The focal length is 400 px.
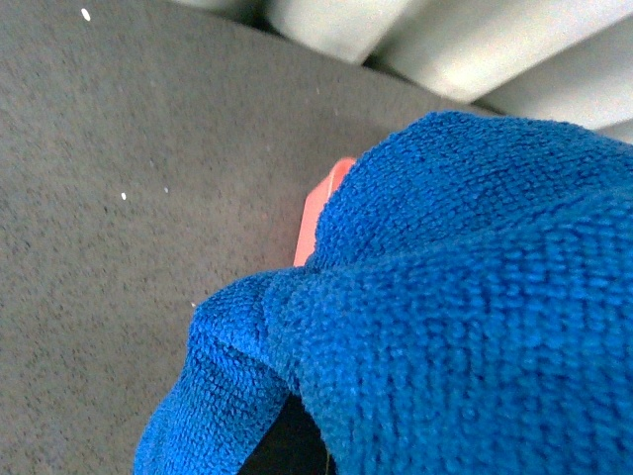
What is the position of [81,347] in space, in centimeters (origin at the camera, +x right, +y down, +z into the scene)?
(-20.6, 9.3, 34.3)

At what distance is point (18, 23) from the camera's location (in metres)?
0.341

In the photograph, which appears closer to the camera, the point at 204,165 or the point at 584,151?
the point at 584,151

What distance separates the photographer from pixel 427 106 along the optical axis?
479 mm

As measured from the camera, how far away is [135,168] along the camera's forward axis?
36.5 cm

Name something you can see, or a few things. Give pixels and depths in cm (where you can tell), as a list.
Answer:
- towel [466, 298]
- desktop [120, 248]: 35.7 cm

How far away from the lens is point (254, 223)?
1.313 feet

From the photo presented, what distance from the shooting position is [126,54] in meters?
0.368

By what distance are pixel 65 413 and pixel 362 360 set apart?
377 millimetres

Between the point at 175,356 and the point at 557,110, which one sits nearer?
the point at 175,356

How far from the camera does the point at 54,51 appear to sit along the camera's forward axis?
1.144 feet

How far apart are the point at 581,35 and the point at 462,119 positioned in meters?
0.321

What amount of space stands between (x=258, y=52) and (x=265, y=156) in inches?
4.38

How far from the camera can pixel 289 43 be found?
42.6cm

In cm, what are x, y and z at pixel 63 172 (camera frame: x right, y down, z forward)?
(-22.4, -6.2, 34.6)

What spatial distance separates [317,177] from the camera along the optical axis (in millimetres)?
426

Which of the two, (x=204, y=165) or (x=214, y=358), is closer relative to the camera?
(x=214, y=358)

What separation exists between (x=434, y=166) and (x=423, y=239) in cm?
1.9
